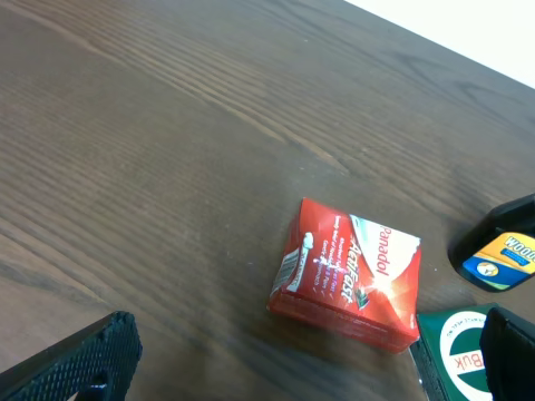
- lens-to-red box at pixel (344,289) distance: 21 cm.
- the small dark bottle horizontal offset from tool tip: Right 14 cm.
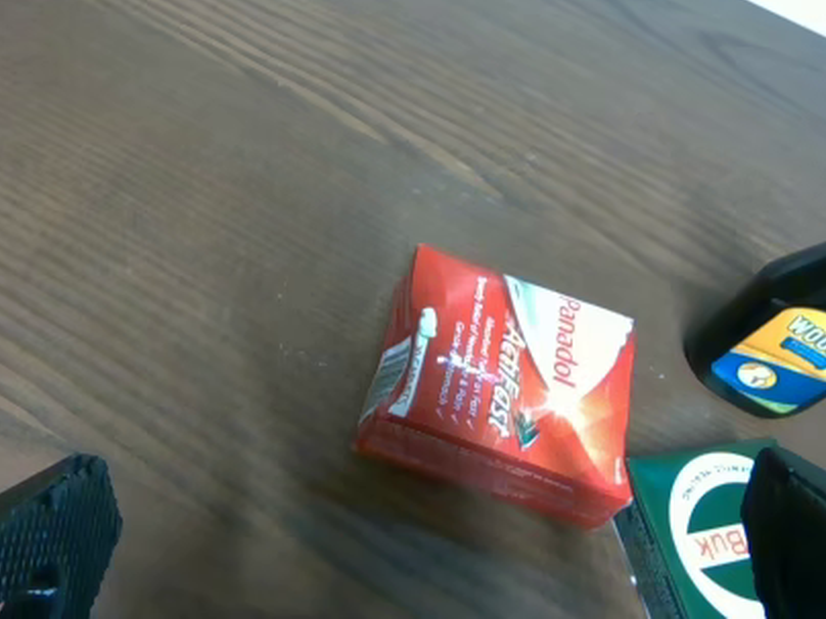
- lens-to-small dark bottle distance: 23 cm.
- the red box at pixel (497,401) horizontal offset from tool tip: Right 3 cm.
